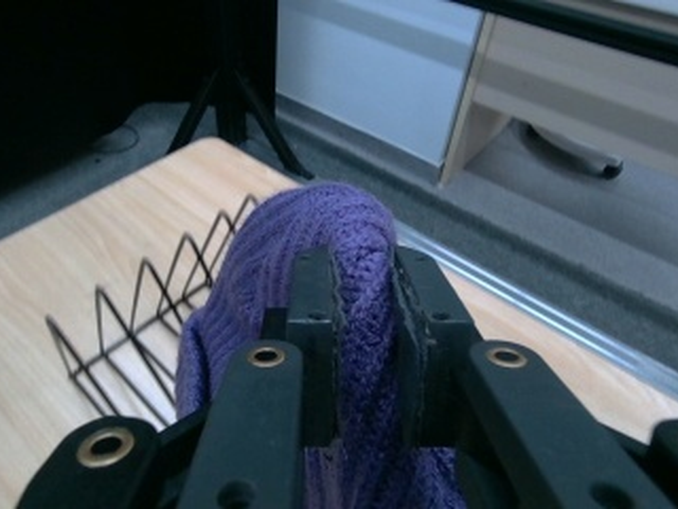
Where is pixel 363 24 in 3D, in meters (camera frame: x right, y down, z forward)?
(0.076, -0.722, 1.444)

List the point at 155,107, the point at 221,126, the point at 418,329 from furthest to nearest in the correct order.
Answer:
the point at 155,107, the point at 221,126, the point at 418,329

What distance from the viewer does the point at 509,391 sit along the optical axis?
0.205ft

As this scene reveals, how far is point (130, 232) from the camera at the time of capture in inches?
21.51

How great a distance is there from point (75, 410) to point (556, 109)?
4.306 ft

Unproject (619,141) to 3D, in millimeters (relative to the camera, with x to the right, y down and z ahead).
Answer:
(731, -295, 1220)

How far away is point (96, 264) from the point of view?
0.508 m

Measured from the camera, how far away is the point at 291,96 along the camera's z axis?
1.818 m

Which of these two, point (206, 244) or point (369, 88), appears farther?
point (369, 88)

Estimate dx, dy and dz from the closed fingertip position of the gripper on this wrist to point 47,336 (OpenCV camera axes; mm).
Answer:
(-291, 74, 328)

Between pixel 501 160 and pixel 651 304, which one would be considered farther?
pixel 501 160

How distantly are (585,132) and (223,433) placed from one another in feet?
4.672

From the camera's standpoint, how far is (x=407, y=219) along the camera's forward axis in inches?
58.37

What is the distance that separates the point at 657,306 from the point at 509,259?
0.403 meters

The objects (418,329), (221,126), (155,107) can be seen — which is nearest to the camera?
(418,329)

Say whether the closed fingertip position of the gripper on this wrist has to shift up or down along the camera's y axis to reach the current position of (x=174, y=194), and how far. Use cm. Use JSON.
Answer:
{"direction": "up", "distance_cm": 8.6}

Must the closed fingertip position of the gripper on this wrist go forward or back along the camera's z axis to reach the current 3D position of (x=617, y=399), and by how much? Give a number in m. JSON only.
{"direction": "forward", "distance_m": 0.327}

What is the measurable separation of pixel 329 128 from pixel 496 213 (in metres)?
0.695

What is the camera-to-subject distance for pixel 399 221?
147.4 cm

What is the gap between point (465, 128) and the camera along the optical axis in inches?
58.37

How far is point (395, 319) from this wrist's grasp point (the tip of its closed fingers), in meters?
0.021

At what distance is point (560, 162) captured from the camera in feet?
5.758

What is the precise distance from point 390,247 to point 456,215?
56.72 inches

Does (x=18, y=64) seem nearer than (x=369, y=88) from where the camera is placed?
Yes

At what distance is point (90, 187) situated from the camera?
1509 millimetres

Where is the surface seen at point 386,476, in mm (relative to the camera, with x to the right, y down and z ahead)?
(9, 44, 91)

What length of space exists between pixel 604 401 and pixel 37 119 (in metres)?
1.612
